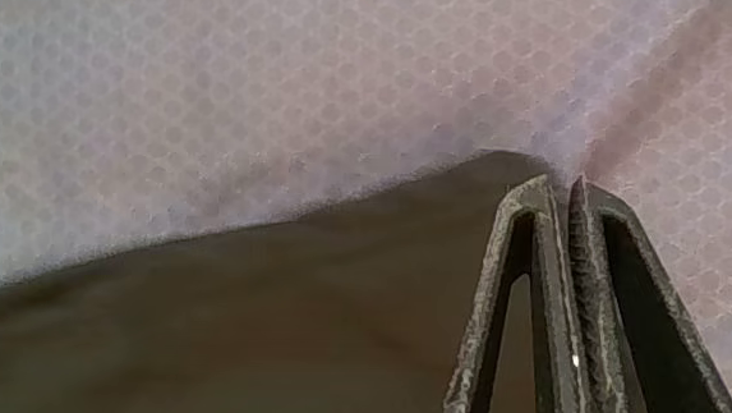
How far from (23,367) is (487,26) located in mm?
188

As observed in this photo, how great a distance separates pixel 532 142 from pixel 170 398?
14.2 centimetres

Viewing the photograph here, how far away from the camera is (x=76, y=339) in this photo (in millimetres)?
280

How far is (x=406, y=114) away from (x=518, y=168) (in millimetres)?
43

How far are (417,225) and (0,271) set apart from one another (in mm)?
164

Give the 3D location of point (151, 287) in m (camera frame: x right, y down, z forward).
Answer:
(-0.068, 0.026, 0.278)

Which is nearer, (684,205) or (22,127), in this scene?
(684,205)

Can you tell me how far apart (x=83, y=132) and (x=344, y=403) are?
14.2 cm

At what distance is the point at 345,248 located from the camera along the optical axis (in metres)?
0.262

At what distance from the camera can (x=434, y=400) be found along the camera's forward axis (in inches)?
9.90

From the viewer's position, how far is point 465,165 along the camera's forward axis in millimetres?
276

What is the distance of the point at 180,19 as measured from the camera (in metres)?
0.307

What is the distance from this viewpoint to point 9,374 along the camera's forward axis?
284 mm

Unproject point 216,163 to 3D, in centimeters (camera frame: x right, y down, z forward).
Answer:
(-5.2, -1.5, 30.3)

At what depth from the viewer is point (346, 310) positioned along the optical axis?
10.20 inches

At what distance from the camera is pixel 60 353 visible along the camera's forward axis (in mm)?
281

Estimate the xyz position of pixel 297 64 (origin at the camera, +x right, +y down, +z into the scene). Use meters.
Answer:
(-0.023, -0.050, 0.295)

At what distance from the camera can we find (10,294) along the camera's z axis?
0.298 meters

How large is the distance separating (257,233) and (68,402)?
78mm
